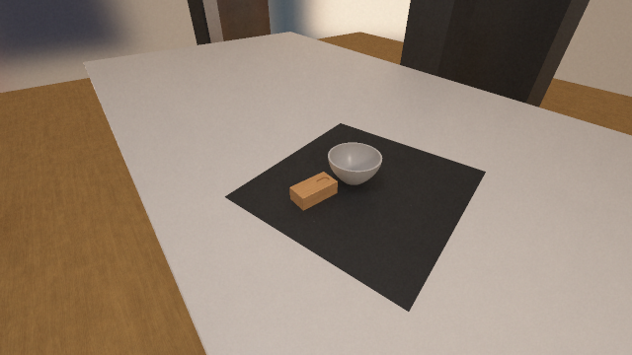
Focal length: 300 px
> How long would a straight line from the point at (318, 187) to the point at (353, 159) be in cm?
12.6 cm
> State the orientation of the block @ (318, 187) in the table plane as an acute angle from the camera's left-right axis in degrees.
38 degrees
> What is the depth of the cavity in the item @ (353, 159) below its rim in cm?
5.0 cm
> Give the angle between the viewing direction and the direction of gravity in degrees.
53 degrees
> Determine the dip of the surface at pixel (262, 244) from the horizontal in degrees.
0 degrees
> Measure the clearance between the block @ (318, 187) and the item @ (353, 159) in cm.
1.1 cm
